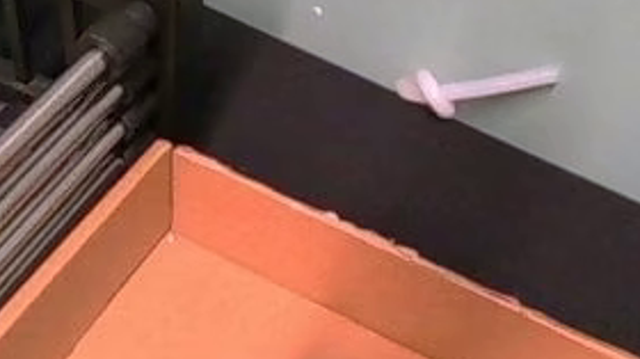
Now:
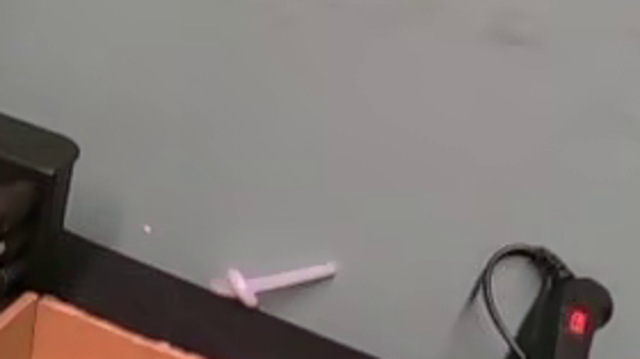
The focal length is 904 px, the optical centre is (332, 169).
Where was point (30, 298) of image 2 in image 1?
[162, 149]
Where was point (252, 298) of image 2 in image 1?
[448, 107]
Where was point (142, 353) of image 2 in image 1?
[303, 222]
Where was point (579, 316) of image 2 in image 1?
out of view
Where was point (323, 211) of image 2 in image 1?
[545, 3]
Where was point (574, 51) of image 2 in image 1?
out of view
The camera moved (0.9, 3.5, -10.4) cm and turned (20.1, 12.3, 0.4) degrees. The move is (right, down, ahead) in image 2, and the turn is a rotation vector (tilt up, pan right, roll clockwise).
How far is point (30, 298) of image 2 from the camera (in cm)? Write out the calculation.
Same point in image 1: (162, 149)
Lens distortion: small
Without the rotation = (162, 149) rotated by (-20.1, -12.3, -0.4) degrees = (-69, 491)
Shift in y = 491 − 298 = 193 px
Pixels from centre = 491 − 169 = 322 px
Depth = (focal length × move down − pixels from centre × move ahead) ÷ shift = (904 × 3.5 − 322 × (-10.4)) ÷ 193 = (3164 − (-3348.8)) ÷ 193 = 6512.8 ÷ 193 = 33.7 cm
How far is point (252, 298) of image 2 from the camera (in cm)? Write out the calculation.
Same point in image 1: (448, 107)
Lens distortion: small
Without the rotation = (448, 107) rotated by (-20.1, -12.3, -0.4) degrees = (252, 432)
Shift in y = 432 − 298 = 134 px
Pixels from centre = 432 − 169 = 263 px
Depth = (focal length × move down − pixels from centre × move ahead) ÷ shift = (904 × 3.5 − 263 × (-10.4)) ÷ 134 = (3164 − (-2735.2)) ÷ 134 = 5899.2 ÷ 134 = 44.0 cm
